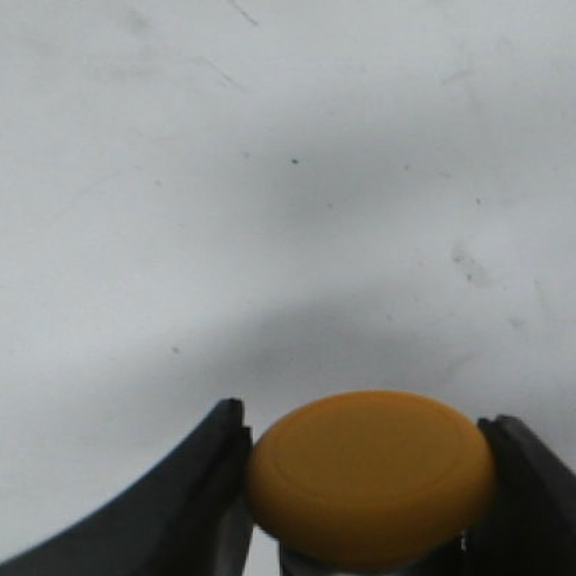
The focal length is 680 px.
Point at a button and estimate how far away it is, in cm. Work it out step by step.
Position in the image: (366, 478)
Edges: (246, 480), (494, 480)
Apparent size = 494 − 246 = 248 px
Actual size ≈ 3.6 cm
Depth = focal length × actual size / apparent size = 680 × 3.6 / 248 = 9.9 cm
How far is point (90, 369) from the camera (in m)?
0.20
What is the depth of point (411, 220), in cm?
20.2
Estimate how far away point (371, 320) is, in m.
0.20
